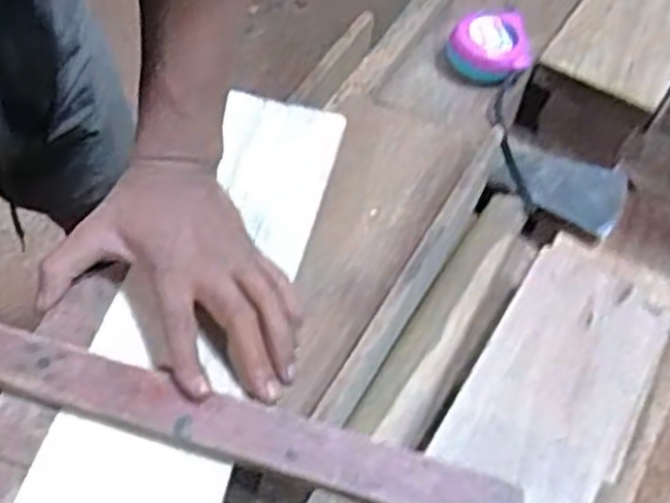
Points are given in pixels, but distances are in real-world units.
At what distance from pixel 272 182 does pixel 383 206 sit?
0.11m

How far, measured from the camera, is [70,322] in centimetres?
48.7

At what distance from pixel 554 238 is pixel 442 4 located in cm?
27.9

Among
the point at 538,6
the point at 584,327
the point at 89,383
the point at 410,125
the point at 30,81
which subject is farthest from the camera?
the point at 538,6

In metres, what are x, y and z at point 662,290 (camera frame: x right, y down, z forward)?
(0.256, 0.033, 0.715)

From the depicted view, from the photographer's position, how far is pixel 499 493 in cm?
45.4

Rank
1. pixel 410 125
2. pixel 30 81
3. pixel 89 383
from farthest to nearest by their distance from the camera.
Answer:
pixel 410 125 → pixel 30 81 → pixel 89 383

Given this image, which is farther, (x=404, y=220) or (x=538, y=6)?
(x=538, y=6)

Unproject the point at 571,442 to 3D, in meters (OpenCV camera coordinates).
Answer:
(0.155, 0.131, 0.587)

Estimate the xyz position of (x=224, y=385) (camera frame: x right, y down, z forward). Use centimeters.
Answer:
(-6.7, 8.0, 47.2)

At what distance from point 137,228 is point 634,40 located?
0.55 meters

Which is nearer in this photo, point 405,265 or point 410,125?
point 405,265

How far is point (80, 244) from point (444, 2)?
50.0cm

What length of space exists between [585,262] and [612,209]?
0.06 meters

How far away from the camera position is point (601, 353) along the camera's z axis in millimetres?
639

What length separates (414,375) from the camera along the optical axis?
2.091 ft

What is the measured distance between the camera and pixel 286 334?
0.49m

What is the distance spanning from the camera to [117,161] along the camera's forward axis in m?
0.80

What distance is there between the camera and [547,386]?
61.0cm

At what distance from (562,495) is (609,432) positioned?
6.2 centimetres

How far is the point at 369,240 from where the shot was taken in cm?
64.7

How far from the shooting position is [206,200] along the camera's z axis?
515 millimetres

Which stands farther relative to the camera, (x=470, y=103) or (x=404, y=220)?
(x=470, y=103)
